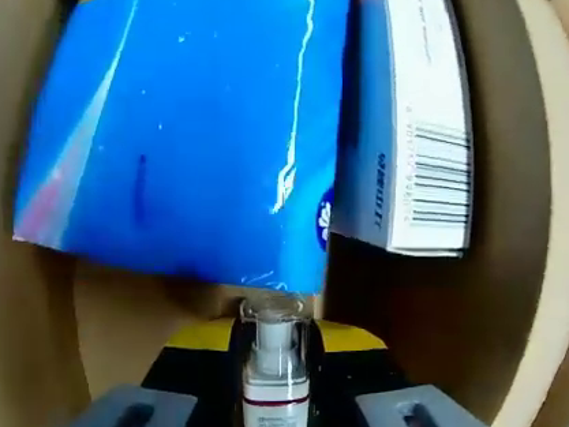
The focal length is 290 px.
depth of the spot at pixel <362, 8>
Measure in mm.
78 mm
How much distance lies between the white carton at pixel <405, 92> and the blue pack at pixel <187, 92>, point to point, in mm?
56 mm
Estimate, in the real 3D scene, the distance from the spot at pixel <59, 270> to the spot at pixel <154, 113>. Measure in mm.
95 mm
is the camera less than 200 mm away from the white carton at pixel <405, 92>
yep
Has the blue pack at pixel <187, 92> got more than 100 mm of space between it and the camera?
nope
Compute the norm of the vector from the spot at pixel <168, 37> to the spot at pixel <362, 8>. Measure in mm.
65 mm
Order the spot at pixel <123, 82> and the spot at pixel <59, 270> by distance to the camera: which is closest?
the spot at pixel <123, 82>
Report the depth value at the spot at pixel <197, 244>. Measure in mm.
66 mm
